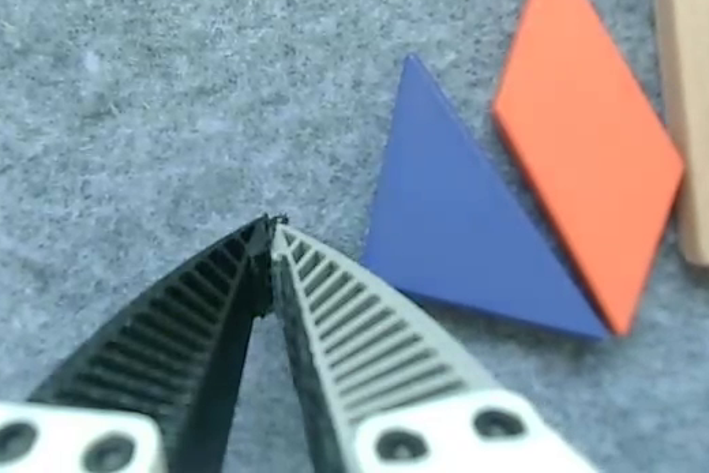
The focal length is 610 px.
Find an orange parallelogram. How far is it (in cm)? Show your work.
Location: (597, 156)
Opposite edges: (526, 175), (650, 106)
Size in pixels = √((650 - 526)² + (175 - 106)²) = 142 px
True size ≈ 2.5 cm
Depth = focal length · true size / size in pixels = 610 · 2.5 / 142 = 10.7 cm
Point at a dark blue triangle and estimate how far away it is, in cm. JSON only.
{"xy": [451, 240], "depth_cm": 11.7}
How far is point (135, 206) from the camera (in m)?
0.136
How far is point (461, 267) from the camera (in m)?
0.117
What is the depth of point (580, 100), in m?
0.115
